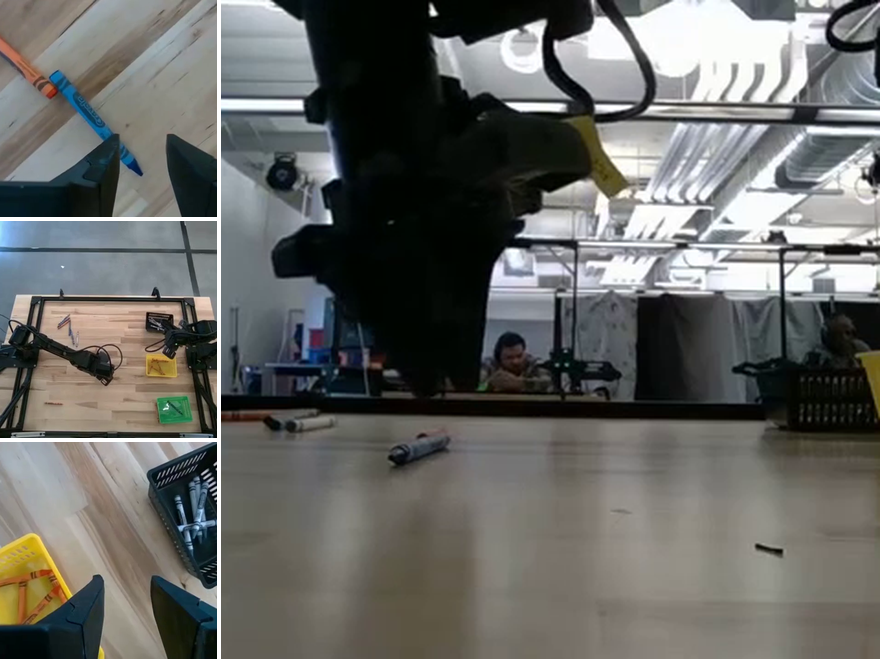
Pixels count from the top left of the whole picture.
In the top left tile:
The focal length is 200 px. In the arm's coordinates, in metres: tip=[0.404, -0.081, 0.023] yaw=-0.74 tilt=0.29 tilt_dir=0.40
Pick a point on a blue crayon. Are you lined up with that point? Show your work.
Blue crayon: pixel (91, 119)
Going straight down, the gripper lands at: (136, 133)
Offset right in the picture ≈ -0.031 m
Offset up in the picture ≈ 0.013 m
Picture right, in the arm's axes = (cos(yaw), sin(yaw)) = (cos(-0.74), sin(-0.74)) = (0.738, -0.674)
Picture up, in the arm's axes = (-sin(yaw), cos(yaw)) = (0.674, 0.738)
Move = offset right × picture right + offset up × picture up = -0.031 × (0.738, -0.674) + 0.013 × (0.674, 0.738) = (-0.014, 0.030) m
Goal = tip + move = (0.404, -0.081) + (-0.014, 0.030) = (0.390, -0.051) m
Length of the move = √((-0.014)² + 0.030²) = 0.033 m
Lined up (within 0.02 m)? 0.033 ≥ 0.02, so no
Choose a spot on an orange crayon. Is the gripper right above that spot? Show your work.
Orange crayon: pixel (1, 47)
Going straight down, the gripper lands at: (136, 133)
Offset right in the picture ≈ -0.085 m
Offset up in the picture ≈ 0.058 m
Picture right, in the arm's axes = (cos(yaw), sin(yaw)) = (cos(-0.74), sin(-0.74)) = (0.738, -0.674)
Picture up, in the arm's axes = (-sin(yaw), cos(yaw)) = (0.674, 0.738)
Move = offset right × picture right + offset up × picture up = -0.085 × (0.738, -0.674) + 0.058 × (0.674, 0.738) = (-0.024, 0.100) m
Goal = tip + move = (0.404, -0.081) + (-0.024, 0.100) = (0.380, 0.019) m
Length of the move = √((-0.024)² + 0.100²) = 0.103 m
Lined up (within 0.02 m)? 0.103 ≥ 0.02, so no
